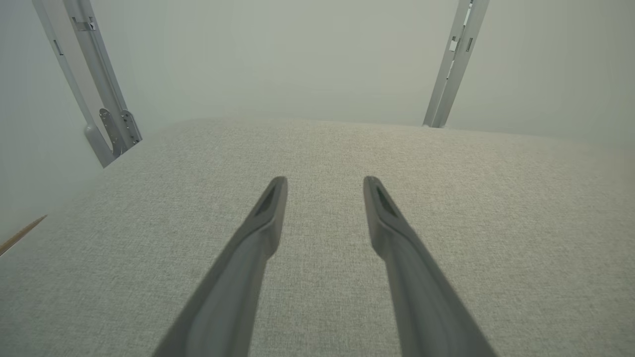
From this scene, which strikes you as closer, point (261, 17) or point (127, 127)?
point (261, 17)

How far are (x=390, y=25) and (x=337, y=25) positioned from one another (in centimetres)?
14.1

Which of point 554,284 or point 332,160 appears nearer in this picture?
point 554,284

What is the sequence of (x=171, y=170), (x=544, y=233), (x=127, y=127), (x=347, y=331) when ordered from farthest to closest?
(x=127, y=127) > (x=171, y=170) > (x=544, y=233) > (x=347, y=331)

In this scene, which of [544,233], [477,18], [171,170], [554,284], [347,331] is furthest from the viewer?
[477,18]

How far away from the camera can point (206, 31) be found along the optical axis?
0.65 metres

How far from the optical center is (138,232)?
0.749 ft

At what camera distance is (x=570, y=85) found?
69.3 cm

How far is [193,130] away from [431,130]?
43.3cm

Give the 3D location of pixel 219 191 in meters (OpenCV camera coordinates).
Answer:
(-0.111, 0.024, 0.275)

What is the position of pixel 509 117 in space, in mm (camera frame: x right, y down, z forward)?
(622, -170, 762)

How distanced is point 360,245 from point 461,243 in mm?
97

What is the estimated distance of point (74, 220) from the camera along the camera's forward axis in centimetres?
24.2

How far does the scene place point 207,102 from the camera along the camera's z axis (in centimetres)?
76.9

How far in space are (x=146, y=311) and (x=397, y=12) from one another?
0.76 metres

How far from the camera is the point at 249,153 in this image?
343 millimetres

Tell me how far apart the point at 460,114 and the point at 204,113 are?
83.3 centimetres

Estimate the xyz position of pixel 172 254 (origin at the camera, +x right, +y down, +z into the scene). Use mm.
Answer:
(-127, 74, 209)

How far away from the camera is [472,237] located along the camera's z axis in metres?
0.23

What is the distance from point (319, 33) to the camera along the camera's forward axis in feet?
2.13

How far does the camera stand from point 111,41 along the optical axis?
66.6cm

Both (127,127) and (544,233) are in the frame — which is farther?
(127,127)

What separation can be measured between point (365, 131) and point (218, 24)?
52.7cm
